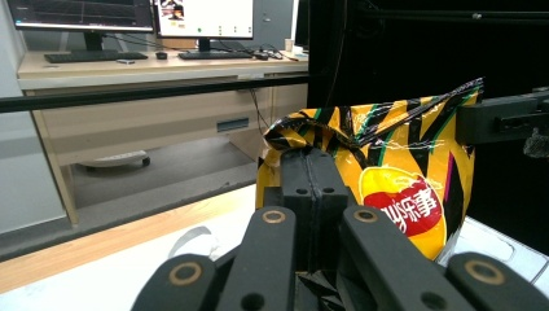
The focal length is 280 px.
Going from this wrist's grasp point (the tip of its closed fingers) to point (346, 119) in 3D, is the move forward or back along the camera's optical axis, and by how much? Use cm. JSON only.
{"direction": "forward", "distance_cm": 5.2}

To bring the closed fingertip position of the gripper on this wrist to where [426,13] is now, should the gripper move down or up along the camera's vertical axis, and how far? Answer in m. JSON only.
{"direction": "up", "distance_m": 0.599}

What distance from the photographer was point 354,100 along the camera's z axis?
5.304 feet

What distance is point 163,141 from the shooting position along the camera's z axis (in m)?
1.504

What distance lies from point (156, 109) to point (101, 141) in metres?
0.293

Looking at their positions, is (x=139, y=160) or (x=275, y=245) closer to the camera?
(x=275, y=245)

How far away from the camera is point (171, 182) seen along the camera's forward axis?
1.776m

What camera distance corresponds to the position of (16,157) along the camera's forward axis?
113.6 cm

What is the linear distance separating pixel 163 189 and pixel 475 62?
1689 mm

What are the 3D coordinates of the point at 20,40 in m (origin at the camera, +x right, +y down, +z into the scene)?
(-1.281, -0.577, 1.404)

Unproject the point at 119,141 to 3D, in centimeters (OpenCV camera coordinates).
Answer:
(-76.4, -6.8, 137.6)

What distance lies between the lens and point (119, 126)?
1350 mm

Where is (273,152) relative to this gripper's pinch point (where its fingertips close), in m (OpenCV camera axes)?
(-0.010, -0.009, 0.034)

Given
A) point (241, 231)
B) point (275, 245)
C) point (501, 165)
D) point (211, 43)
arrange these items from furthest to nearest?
point (211, 43)
point (501, 165)
point (241, 231)
point (275, 245)

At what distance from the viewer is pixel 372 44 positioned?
57.70 inches

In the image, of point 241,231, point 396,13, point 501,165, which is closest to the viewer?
point 241,231

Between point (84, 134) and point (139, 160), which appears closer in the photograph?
point (84, 134)

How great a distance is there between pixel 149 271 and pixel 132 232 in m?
0.126

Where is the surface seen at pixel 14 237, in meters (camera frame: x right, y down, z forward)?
(-1.147, 0.362, 1.232)

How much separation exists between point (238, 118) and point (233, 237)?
1280mm

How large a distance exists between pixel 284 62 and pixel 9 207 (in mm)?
1507

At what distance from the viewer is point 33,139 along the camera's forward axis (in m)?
1.148

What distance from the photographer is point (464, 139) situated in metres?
0.175

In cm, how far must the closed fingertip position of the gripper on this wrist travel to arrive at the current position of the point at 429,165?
10.3

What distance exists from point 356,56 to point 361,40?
82 mm

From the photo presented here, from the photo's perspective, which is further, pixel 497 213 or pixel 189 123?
pixel 189 123

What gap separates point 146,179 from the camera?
5.839ft
